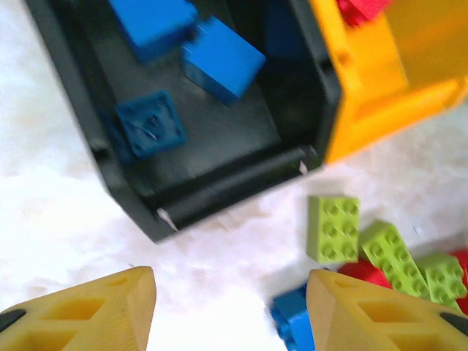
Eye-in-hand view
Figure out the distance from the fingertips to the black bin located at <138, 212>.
It's 6.8 cm.
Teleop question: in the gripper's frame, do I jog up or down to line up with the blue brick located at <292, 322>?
Shift down.
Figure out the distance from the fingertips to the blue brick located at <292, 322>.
It's 12.5 cm.
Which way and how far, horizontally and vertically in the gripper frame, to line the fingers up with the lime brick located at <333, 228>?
Move the gripper 7.3 cm to the right and 5.1 cm down.
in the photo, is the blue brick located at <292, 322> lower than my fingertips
Yes.
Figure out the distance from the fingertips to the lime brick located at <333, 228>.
It's 13.5 cm.
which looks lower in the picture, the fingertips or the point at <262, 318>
In the picture, the point at <262, 318> appears lower than the fingertips.
